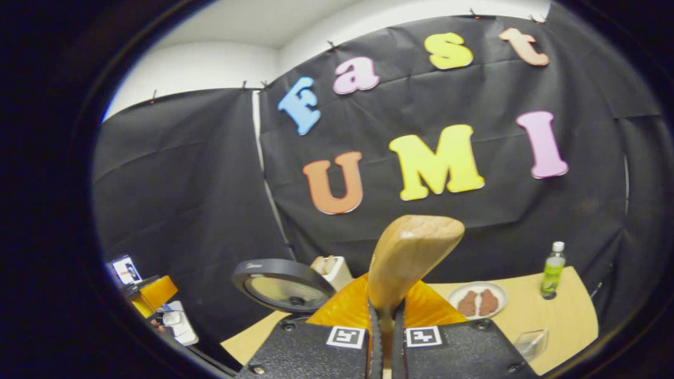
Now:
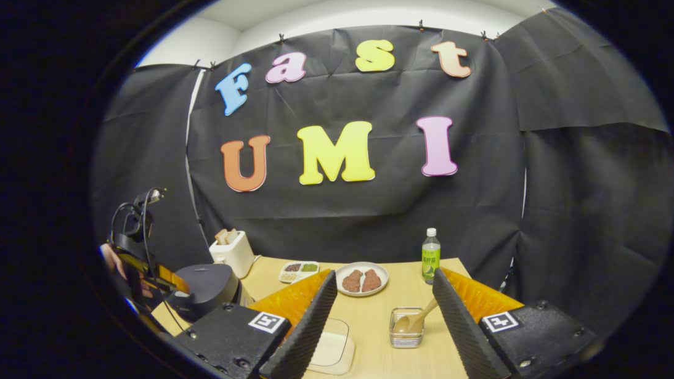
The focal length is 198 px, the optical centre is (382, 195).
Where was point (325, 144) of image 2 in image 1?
[424, 154]
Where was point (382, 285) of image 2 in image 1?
[501, 306]
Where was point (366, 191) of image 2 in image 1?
[474, 201]
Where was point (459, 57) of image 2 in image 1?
[531, 44]
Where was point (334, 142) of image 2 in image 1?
[434, 151]
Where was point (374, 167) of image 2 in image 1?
[483, 174]
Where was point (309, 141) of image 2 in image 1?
[405, 152]
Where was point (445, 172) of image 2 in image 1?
[556, 172]
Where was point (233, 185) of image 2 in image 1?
[324, 208]
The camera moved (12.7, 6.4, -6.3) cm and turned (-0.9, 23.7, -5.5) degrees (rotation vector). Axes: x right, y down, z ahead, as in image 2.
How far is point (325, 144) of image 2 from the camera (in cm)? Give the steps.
Same point in image 1: (424, 154)
Lens distortion: too large to triangulate
Estimated depth ≈ 84.8 cm
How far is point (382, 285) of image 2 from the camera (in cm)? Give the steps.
Same point in image 1: (501, 306)
Lens distortion: too large to triangulate
Estimated depth ≈ 60.1 cm
